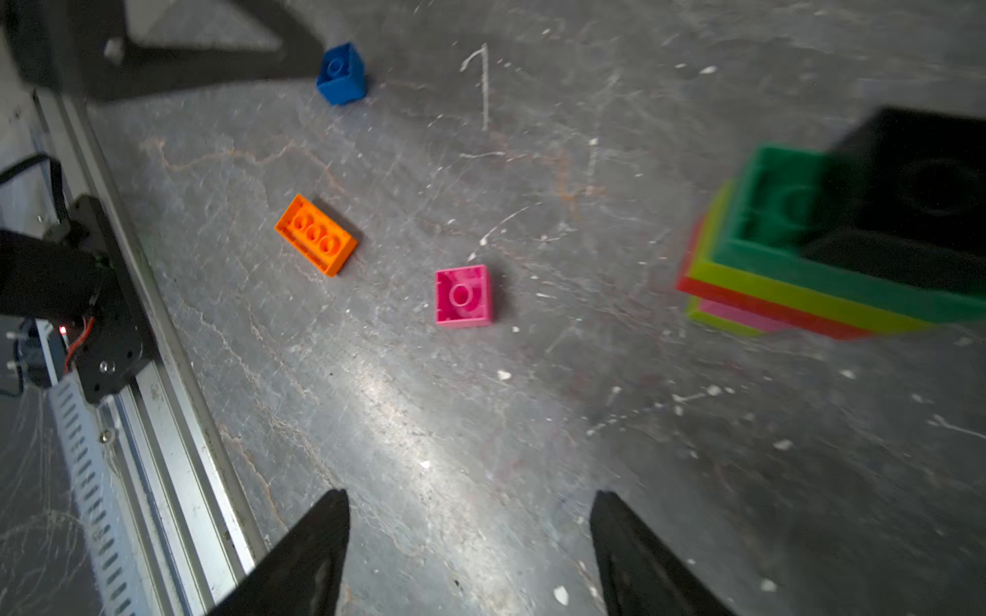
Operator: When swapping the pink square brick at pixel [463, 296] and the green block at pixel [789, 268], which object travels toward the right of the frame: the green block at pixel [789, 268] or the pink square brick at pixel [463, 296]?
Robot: the pink square brick
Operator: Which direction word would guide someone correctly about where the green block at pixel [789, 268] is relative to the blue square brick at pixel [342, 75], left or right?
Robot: right
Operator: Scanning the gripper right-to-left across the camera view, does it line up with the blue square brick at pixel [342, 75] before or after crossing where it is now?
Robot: after
